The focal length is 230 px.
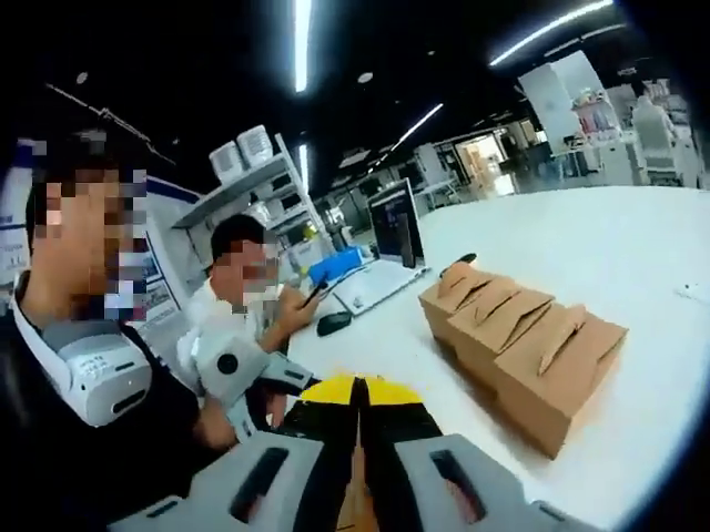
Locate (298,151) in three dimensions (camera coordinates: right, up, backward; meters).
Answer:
(-1.119, 2.166, -3.882)

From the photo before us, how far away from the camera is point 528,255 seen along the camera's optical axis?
42.3 centimetres

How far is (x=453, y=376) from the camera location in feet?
0.87

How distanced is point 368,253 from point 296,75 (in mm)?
2070

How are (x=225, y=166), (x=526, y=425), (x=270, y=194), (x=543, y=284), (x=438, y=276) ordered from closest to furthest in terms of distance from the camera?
1. (x=526, y=425)
2. (x=543, y=284)
3. (x=438, y=276)
4. (x=225, y=166)
5. (x=270, y=194)

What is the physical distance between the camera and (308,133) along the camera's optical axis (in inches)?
137.12

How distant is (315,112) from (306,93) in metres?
0.59

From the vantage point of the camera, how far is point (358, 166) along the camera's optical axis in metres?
5.47

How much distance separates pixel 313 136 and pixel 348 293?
3.88 meters

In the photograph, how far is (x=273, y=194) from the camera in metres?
3.24

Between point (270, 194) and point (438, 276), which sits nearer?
point (438, 276)

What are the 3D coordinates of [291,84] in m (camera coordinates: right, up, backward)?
(-0.786, 2.119, -2.013)

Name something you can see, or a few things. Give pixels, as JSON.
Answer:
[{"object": "seated person", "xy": [250, 294]}, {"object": "laptop", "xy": [383, 261]}]

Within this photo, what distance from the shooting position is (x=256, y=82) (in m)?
1.70

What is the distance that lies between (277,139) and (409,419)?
225.6 centimetres

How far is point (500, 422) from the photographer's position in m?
0.17

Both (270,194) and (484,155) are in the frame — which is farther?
(484,155)

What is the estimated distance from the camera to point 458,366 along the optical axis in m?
0.28
